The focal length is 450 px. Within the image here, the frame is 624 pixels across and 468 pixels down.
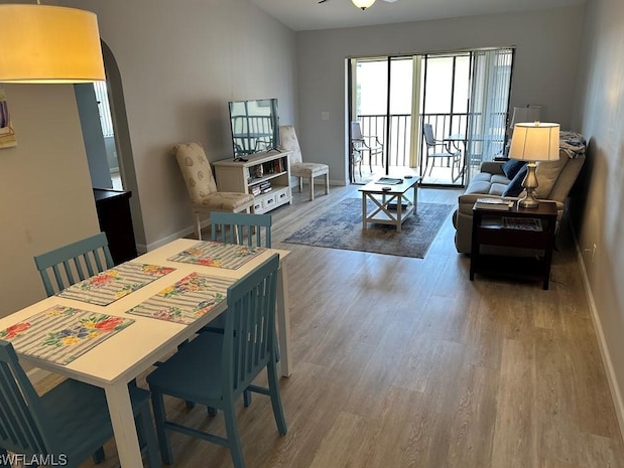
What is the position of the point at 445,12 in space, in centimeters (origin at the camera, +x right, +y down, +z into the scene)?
(173, -289, 582)

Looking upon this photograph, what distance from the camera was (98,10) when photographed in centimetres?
379

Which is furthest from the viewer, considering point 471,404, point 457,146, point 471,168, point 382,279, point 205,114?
point 457,146

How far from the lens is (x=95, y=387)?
1726mm

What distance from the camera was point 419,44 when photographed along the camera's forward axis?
6263 mm

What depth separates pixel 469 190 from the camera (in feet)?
15.3

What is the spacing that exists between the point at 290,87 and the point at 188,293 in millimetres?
5650

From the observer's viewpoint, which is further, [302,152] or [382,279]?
[302,152]

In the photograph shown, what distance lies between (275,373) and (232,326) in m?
0.52

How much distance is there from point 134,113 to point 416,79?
218 inches

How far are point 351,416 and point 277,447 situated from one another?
15.2 inches

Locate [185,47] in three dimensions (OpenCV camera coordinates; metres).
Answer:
(-1.33, -1.97, 4.72)

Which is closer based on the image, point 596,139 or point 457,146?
point 596,139

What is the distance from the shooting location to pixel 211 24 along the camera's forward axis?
198 inches

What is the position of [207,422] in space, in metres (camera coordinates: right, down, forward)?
(-0.50, 0.91, 2.15)

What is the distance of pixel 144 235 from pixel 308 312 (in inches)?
83.3

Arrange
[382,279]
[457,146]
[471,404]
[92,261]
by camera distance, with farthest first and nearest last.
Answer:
[457,146] > [382,279] > [92,261] > [471,404]

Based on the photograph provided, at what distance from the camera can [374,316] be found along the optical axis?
3.08 meters

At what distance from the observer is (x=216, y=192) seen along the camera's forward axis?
4.84 meters

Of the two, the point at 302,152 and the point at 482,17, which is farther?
the point at 302,152

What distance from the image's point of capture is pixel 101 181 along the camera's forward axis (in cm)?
507

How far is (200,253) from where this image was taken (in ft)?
7.55

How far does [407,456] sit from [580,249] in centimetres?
282
